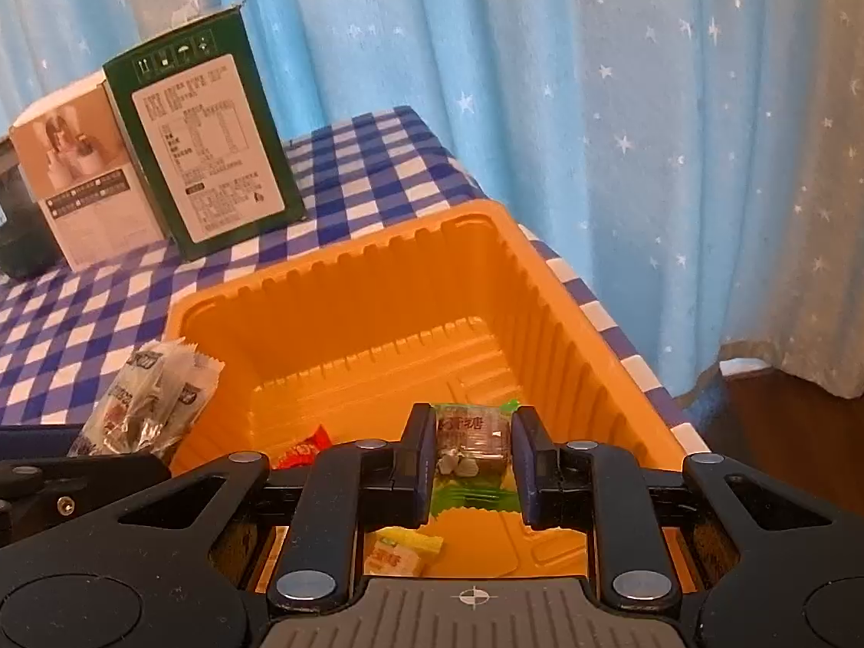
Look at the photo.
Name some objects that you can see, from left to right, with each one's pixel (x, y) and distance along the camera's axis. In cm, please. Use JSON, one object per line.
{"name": "white and brown box", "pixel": [75, 160], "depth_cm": 47.2}
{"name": "green box", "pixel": [189, 101], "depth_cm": 41.4}
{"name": "orange plastic bin", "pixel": [457, 304], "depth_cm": 35.3}

